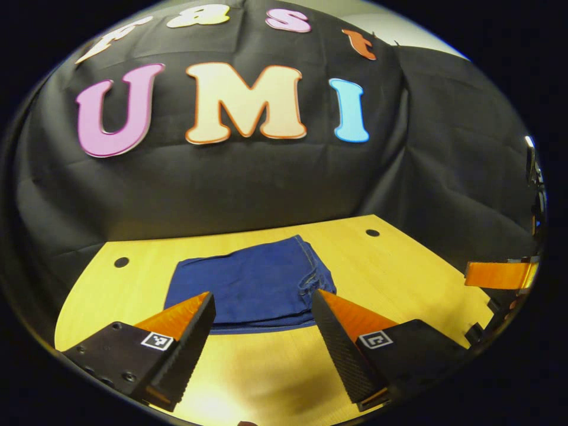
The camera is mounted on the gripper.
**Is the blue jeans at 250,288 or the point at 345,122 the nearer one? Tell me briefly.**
Looks like the blue jeans at 250,288.

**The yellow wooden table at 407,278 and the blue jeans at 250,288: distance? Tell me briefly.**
Looks like 41.5 cm.

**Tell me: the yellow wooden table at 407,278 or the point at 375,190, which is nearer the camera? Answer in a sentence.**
The yellow wooden table at 407,278 is closer to the camera.

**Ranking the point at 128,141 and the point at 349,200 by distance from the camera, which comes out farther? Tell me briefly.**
The point at 349,200, I'd say.

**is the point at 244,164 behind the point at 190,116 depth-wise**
yep

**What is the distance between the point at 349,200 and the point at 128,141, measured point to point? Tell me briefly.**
About 78.9 cm apart.

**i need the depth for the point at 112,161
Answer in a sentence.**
It's 36.4 cm away.

